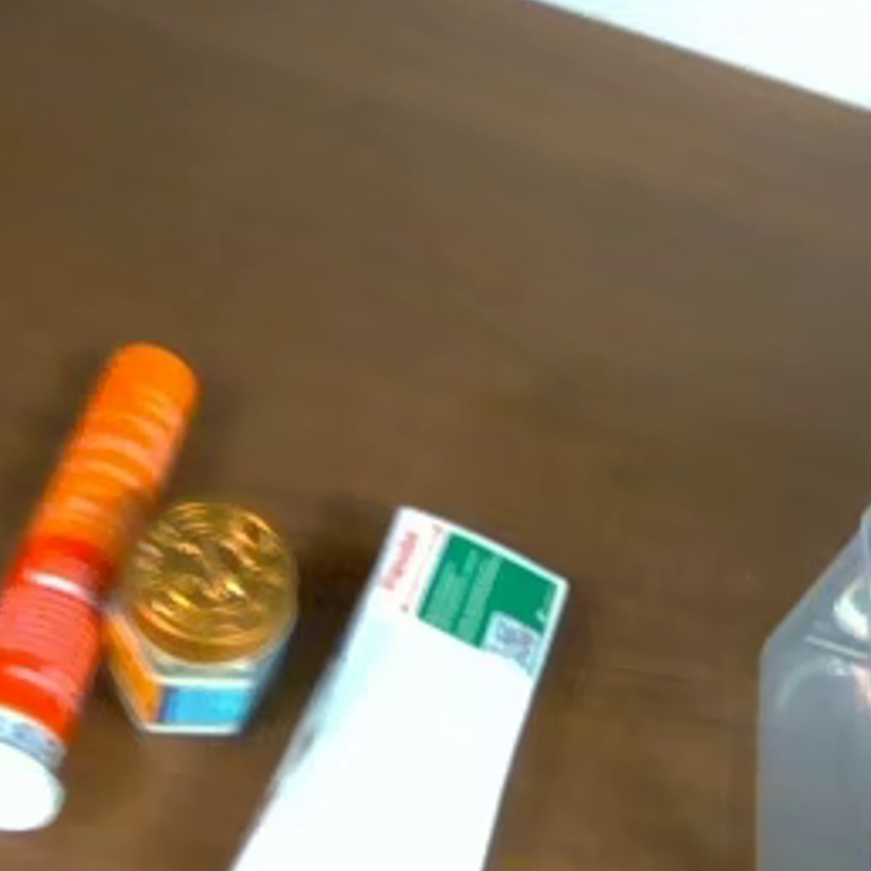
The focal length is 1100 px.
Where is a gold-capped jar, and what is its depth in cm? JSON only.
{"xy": [200, 622], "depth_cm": 24.4}
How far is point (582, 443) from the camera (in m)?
0.382
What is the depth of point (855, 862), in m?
0.243
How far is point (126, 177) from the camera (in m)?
0.422
